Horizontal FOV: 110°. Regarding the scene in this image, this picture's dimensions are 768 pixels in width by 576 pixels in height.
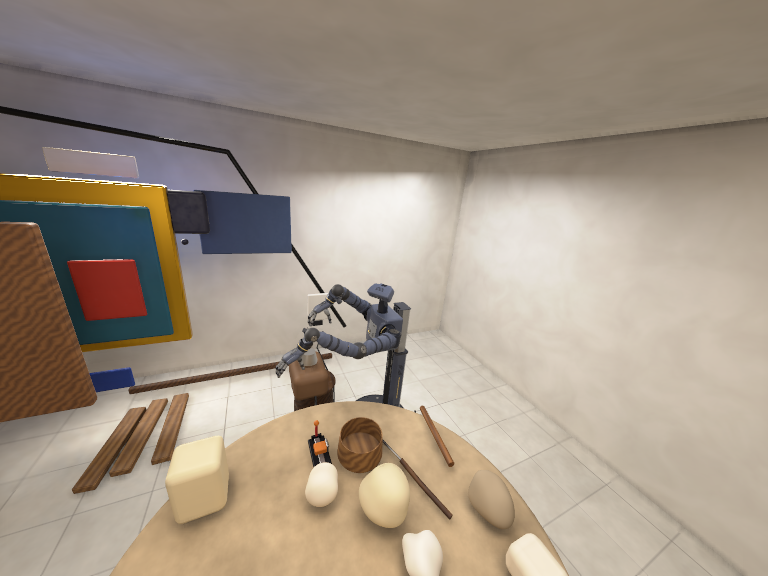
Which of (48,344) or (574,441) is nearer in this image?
(48,344)

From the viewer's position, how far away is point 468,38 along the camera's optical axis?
40.72 inches

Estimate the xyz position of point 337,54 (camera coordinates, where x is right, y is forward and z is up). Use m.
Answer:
(-0.217, 1.259, 1.089)

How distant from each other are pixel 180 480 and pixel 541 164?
11.443 feet

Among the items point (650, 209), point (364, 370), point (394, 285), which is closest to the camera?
point (650, 209)

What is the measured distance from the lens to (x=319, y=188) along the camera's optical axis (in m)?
2.940

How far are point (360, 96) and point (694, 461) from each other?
339.1 centimetres

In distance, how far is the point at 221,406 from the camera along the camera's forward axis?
8.476 feet

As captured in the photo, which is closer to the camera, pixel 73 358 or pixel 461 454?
pixel 461 454

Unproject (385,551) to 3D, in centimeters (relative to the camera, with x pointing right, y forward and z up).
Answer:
(0.6, 105.3, -102.7)

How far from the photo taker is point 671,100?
1415 millimetres

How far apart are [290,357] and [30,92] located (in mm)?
2759

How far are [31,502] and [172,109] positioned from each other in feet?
9.687

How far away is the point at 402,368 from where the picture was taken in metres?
2.127

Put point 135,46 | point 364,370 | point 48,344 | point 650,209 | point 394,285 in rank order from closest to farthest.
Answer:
point 135,46 → point 48,344 → point 650,209 → point 364,370 → point 394,285

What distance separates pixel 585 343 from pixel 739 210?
1.311 metres

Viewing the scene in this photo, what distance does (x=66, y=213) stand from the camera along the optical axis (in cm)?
172.6

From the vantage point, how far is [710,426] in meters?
1.790

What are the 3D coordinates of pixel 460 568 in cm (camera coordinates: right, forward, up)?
(29.0, 102.5, -106.5)

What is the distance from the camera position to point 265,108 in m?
2.358

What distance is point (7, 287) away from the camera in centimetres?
144.3

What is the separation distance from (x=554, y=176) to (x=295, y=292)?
2.993 metres

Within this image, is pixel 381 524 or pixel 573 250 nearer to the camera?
pixel 381 524
